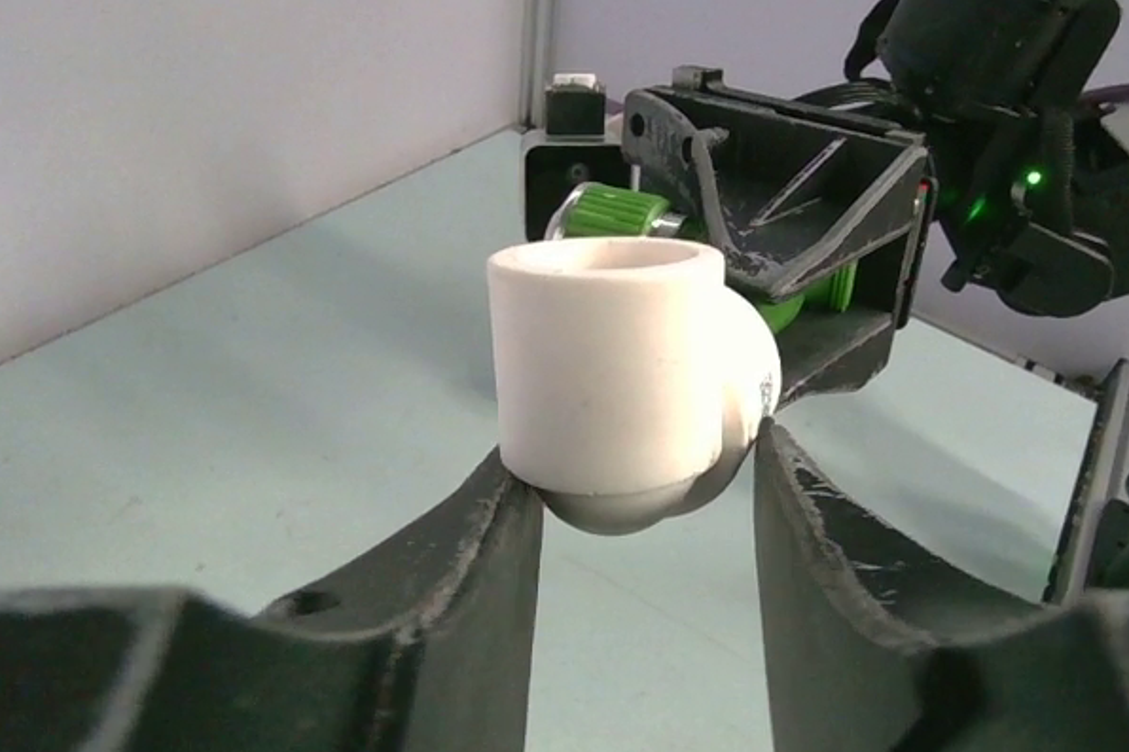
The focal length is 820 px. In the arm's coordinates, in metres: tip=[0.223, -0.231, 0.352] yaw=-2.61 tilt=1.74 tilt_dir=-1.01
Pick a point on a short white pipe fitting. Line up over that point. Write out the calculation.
Short white pipe fitting: pixel (633, 351)
Going straight down, the gripper lands at: (657, 439)
Gap right in the picture ≈ -0.008 m
Gap up in the picture ≈ -0.017 m, after correcting for the viewing angle (in raw pixels, the point is above the landing spot)
Picture right, in the arm's axes = (cos(yaw), sin(yaw)) = (cos(-2.61), sin(-2.61)) = (-0.862, -0.507)
Picture up, in the arm's axes = (-sin(yaw), cos(yaw)) = (0.507, -0.862)
Move = gap right × picture right + gap up × picture up = -0.008 × (-0.862, -0.507) + (-0.017) × (0.507, -0.862) = (-0.002, 0.019) m
Goal = tip + move = (0.223, -0.231) + (-0.002, 0.019) = (0.221, -0.212) m
Distance to move = √((-0.002)² + 0.019²) = 0.019 m
Lined up before moving (within 0.02 m)? 0.019 < 0.02, so yes
